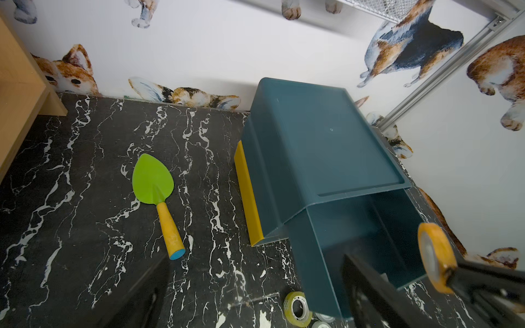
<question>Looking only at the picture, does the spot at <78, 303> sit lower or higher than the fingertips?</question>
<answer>lower</answer>
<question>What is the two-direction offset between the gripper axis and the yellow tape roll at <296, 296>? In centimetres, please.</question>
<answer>7.2 to the right and 27.1 down</answer>
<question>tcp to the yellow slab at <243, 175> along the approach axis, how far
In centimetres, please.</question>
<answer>27.2</answer>
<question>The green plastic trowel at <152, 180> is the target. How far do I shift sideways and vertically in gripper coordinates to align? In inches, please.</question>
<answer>8.3 to the left and 4.5 down</answer>
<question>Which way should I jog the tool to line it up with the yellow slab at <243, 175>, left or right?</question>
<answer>left</answer>
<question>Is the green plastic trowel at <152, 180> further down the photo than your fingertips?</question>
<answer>no</answer>
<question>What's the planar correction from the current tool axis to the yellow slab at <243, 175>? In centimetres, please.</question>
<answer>2.8 to the left and 11.6 down</answer>
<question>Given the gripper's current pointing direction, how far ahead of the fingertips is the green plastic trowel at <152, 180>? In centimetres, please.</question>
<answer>25.2</answer>
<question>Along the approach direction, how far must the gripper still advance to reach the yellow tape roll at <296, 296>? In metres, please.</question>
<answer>0.131</answer>
